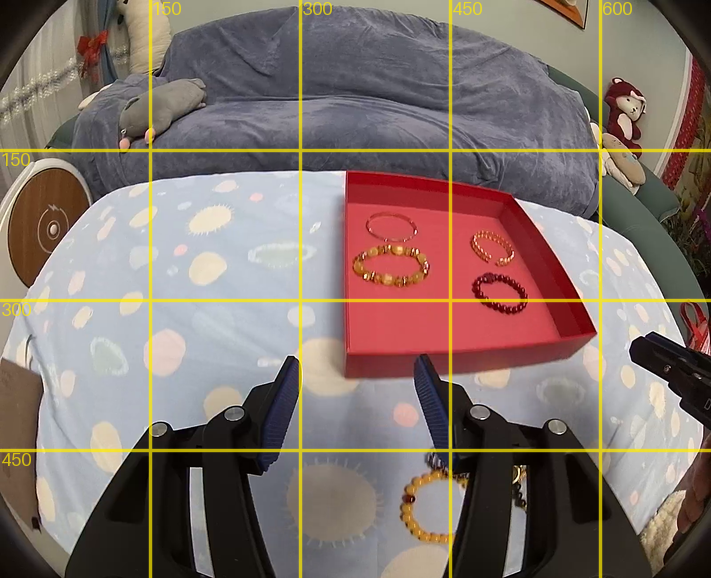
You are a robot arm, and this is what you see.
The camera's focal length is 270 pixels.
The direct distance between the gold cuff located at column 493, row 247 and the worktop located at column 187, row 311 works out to 36.2 centimeters.
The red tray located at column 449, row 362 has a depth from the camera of 18.6 centimeters.
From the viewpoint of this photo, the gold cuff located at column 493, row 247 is 32.3 centimeters away.
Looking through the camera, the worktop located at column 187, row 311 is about 22.6 centimeters away.
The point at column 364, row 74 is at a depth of 88.2 centimeters.
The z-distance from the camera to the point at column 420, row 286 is 27.1 centimeters.
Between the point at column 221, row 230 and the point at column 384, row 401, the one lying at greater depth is the point at column 221, row 230.
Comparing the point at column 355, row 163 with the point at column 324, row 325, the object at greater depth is the point at column 355, row 163.
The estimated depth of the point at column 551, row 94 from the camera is 83.0 centimeters.
